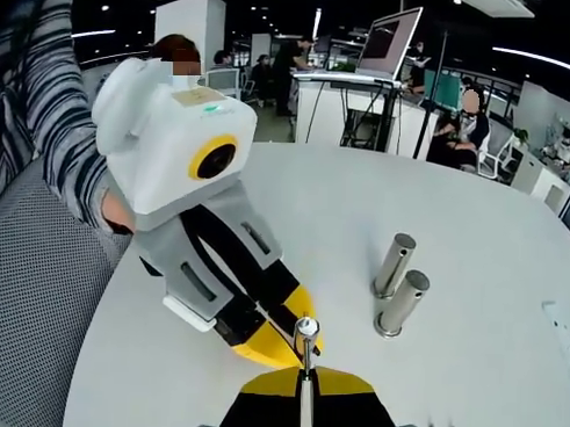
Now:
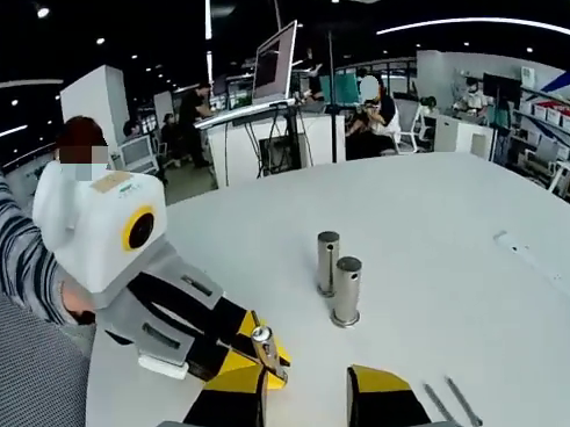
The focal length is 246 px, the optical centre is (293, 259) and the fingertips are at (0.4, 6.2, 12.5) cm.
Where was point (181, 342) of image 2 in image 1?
[218, 296]
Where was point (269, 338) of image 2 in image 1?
[315, 334]
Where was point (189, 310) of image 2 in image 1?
[239, 263]
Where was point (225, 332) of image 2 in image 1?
[269, 299]
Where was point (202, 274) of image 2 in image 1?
[266, 227]
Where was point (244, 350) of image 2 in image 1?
[281, 326]
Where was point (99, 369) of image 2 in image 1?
[118, 289]
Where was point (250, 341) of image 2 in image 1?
[292, 323]
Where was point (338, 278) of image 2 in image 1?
[401, 288]
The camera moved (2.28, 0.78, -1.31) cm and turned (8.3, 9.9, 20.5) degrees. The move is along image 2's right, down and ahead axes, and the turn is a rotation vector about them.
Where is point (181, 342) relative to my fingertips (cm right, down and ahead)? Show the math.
In image 1: (218, 296)
Lens distortion: too large to triangulate
Depth ≈ 13.5 cm
Right of the camera ≈ -6.9 cm
Down from the camera ≈ 5.2 cm
Offset = (right, down, depth) − fingertips = (-6.9, 5.2, 13.5) − (0.4, 6.2, 12.5) = (-7.3, -1.0, 1.0) cm
Would closing now pinch that exact spot? no
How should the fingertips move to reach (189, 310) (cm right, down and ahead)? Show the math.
In image 1: (239, 263)
Lens distortion: too large to triangulate
Depth ≈ 16.3 cm
Right of the camera ≈ -7.5 cm
Down from the camera ≈ 3.7 cm
Offset = (right, down, depth) − fingertips = (-7.5, 3.7, 16.3) − (0.4, 6.2, 12.5) = (-7.9, -2.5, 3.8) cm
Would closing now pinch that exact spot? no
